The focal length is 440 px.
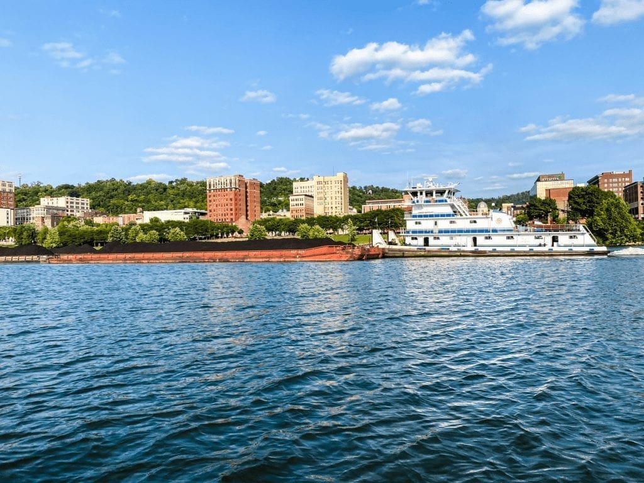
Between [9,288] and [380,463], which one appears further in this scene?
[9,288]

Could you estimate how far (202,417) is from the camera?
10.6 meters

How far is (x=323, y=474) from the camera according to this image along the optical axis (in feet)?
25.9

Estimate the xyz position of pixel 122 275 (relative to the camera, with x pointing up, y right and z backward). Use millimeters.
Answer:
(-4382, -25921, -56719)

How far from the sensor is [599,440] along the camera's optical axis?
911 cm

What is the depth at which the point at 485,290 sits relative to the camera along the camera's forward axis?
32781mm

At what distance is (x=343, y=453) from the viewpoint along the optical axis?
8.70 m

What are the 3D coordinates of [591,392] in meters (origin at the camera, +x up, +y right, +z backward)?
(-4.13, 7.36, -11.90)

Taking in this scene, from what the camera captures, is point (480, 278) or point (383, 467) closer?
point (383, 467)

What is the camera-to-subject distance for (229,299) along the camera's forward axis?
31.1 metres

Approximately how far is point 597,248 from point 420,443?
243 feet

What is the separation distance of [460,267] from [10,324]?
45311 millimetres

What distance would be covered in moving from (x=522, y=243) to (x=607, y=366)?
206 ft

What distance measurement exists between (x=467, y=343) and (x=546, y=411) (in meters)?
6.58

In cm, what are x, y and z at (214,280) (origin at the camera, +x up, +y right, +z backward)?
(-411, -1127, -4550)

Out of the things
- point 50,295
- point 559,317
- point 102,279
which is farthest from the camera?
point 102,279

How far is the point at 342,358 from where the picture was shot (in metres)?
15.4

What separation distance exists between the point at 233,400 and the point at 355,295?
67.5 feet

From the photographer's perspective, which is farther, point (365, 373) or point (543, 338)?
point (543, 338)

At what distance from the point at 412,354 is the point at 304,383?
4850 millimetres

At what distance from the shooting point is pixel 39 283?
46375 mm

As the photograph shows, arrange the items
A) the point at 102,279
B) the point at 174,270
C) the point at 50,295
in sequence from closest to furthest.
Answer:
1. the point at 50,295
2. the point at 102,279
3. the point at 174,270

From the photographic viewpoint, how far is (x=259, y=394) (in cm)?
1216
